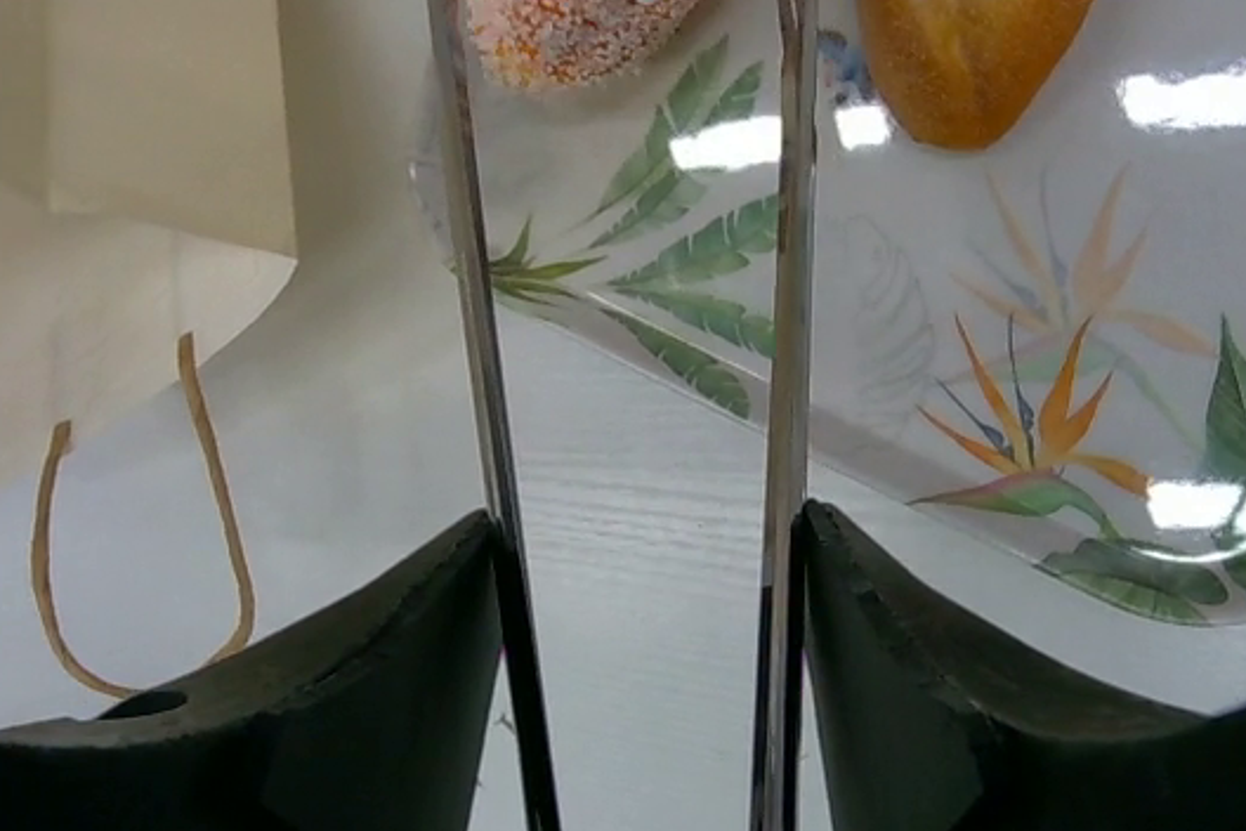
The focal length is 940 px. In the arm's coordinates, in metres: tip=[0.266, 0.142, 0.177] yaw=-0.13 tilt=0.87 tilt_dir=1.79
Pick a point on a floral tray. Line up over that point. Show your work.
Floral tray: pixel (1124, 338)
Where the gripper would land: (853, 432)
Error right in the picture ~ 0.076 m
Error up in the picture ~ 0.029 m
Picture right, in the arm's axes = (cos(yaw), sin(yaw)) = (cos(-0.13), sin(-0.13)) = (0.992, -0.130)
Picture up, in the arm's axes = (-sin(yaw), cos(yaw)) = (0.130, 0.992)
Move = error right * picture right + error up * picture up = 0.076 * (0.992, -0.130) + 0.029 * (0.130, 0.992) = (0.079, 0.019) m
New position = tip + move = (0.266, 0.142) + (0.079, 0.019) = (0.345, 0.161) m
Length of the move = sqrt(0.079**2 + 0.019**2) = 0.081 m
Already lined up (within 0.02 m)? 0.081 >= 0.02, so no
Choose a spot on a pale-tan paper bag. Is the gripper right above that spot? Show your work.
Pale-tan paper bag: pixel (112, 204)
Where the gripper would land: (853, 432)
Error right in the picture ~ -0.148 m
Error up in the picture ~ 0.063 m
Picture right, in the arm's axes = (cos(yaw), sin(yaw)) = (cos(-0.13), sin(-0.13)) = (0.992, -0.130)
Picture up, in the arm's axes = (-sin(yaw), cos(yaw)) = (0.130, 0.992)
Move = error right * picture right + error up * picture up = -0.148 * (0.992, -0.130) + 0.063 * (0.130, 0.992) = (-0.139, 0.082) m
New position = tip + move = (0.266, 0.142) + (-0.139, 0.082) = (0.127, 0.224) m
Length of the move = sqrt((-0.139)**2 + 0.082**2) = 0.161 m
Lined up (within 0.02 m)? 0.161 >= 0.02, so no
